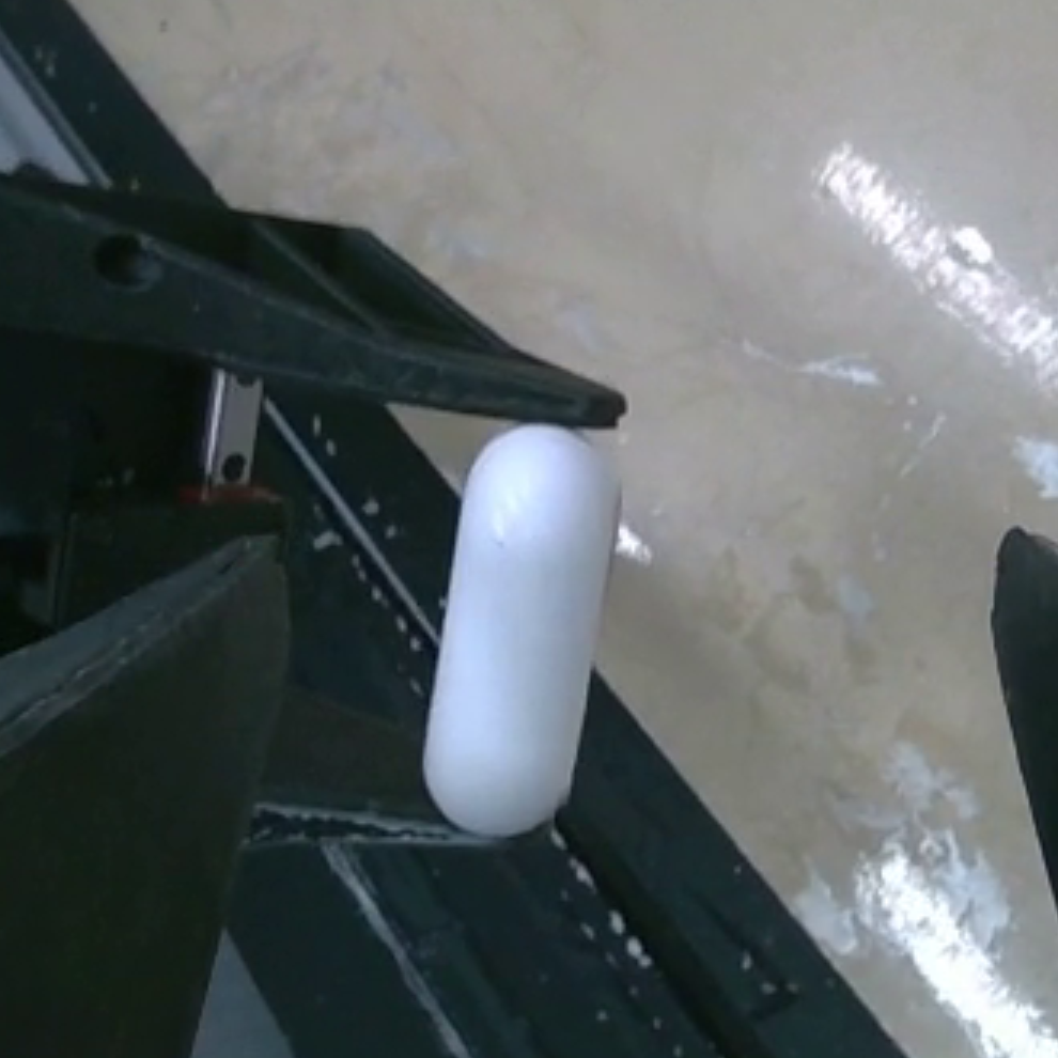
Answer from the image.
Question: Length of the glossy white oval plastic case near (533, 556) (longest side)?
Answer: 66 mm

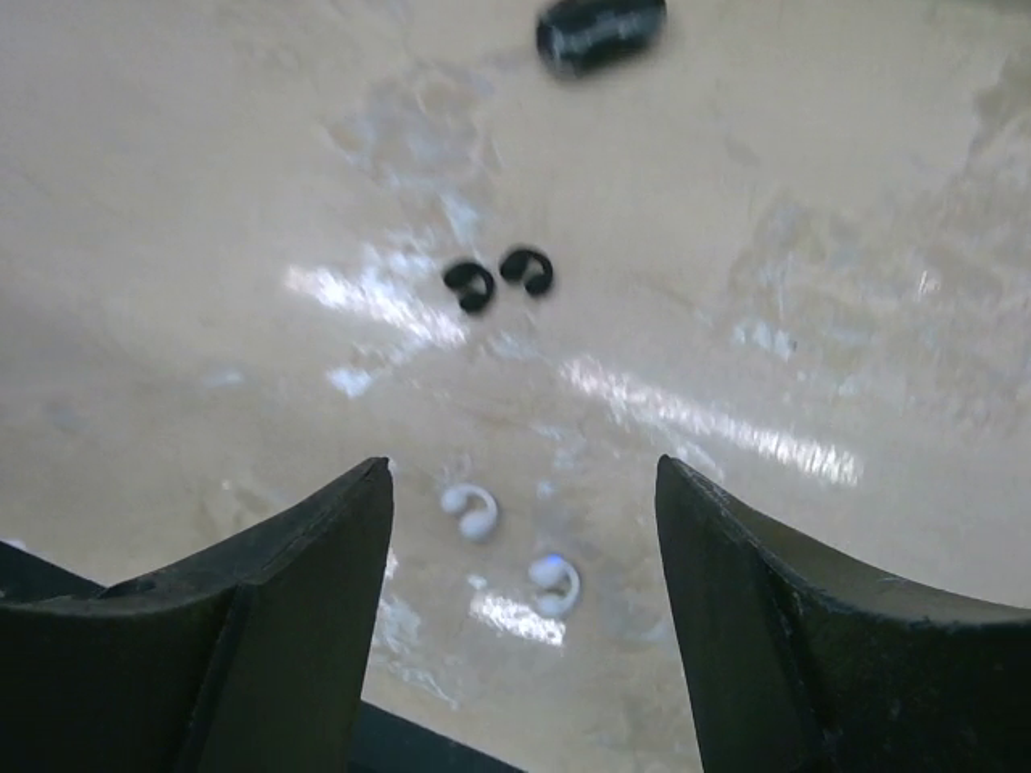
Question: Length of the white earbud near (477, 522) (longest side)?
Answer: 27 mm

